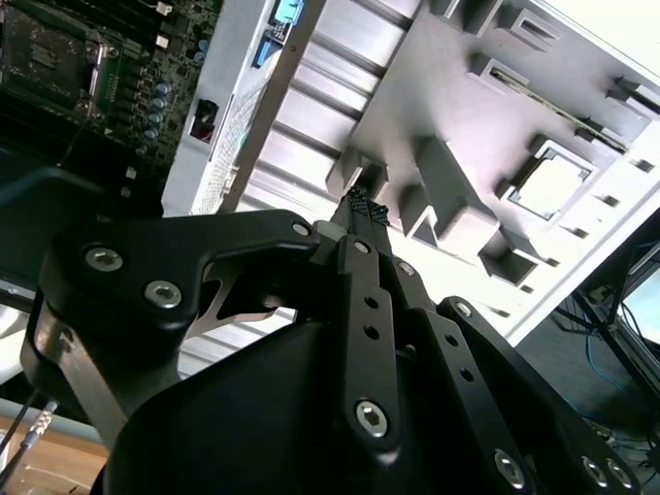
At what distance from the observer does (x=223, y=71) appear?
0.18 metres

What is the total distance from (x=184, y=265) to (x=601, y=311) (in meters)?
1.35

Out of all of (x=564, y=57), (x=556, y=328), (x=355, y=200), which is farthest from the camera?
(x=556, y=328)

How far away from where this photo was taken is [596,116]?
13.33 inches

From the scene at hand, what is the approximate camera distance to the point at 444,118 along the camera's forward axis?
0.35 m

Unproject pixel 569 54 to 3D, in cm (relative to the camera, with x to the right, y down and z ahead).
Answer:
(18.8, -14.9, 31.5)

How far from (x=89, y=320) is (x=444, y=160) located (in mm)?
289

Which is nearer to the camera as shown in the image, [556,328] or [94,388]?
[94,388]

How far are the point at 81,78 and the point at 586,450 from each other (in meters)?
0.39

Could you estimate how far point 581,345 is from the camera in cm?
160.6

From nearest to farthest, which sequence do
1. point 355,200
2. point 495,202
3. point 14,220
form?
point 355,200 < point 14,220 < point 495,202

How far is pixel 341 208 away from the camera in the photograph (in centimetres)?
15.9

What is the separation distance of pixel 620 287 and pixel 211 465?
136.6 cm

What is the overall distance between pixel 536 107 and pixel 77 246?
0.36 meters

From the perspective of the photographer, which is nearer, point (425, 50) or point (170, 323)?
point (170, 323)

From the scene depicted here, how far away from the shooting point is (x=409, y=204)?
1.251 feet

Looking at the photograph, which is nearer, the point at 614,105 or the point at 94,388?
the point at 94,388

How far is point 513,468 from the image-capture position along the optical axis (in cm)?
6.4

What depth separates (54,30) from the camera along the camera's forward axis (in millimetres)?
305

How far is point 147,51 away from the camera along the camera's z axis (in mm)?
311

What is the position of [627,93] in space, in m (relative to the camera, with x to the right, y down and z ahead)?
(0.231, -0.118, 0.312)

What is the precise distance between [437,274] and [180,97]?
302 millimetres

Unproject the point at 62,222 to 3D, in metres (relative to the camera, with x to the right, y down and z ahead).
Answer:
(-0.206, -0.018, 0.315)
